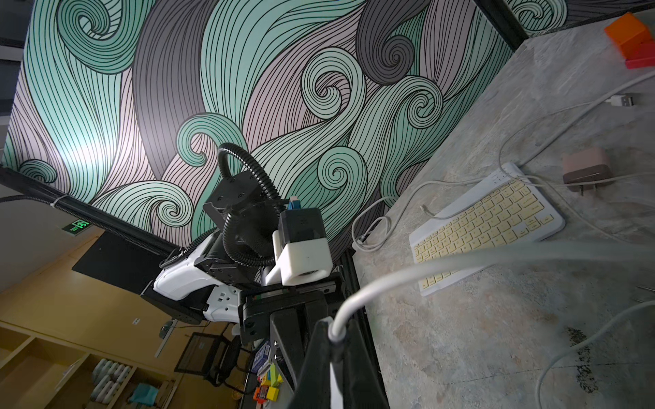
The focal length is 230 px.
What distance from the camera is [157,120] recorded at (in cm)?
60.4

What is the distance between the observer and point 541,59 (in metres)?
0.47

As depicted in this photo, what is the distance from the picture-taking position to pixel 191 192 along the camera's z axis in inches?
27.18

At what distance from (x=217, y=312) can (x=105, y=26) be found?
0.65 meters

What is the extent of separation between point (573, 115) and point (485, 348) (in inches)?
14.20

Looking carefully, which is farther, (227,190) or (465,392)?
(465,392)

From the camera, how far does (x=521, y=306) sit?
0.987 feet

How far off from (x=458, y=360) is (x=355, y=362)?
359mm

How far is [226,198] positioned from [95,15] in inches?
24.89

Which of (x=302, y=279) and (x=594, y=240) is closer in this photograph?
(x=302, y=279)

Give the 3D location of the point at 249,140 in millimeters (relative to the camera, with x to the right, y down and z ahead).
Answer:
(-235, -161, 645)

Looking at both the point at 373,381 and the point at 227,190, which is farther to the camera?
the point at 227,190

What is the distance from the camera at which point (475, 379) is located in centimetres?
30.5

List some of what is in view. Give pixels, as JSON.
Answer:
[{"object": "white cable", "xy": [390, 276]}]

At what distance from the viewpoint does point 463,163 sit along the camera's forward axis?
1.712 ft

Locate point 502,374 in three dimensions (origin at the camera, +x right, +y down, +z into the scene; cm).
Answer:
(20.9, 19.9, 28.3)

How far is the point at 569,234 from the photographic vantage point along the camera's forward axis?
293 mm

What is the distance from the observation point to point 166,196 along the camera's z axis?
2.263 ft
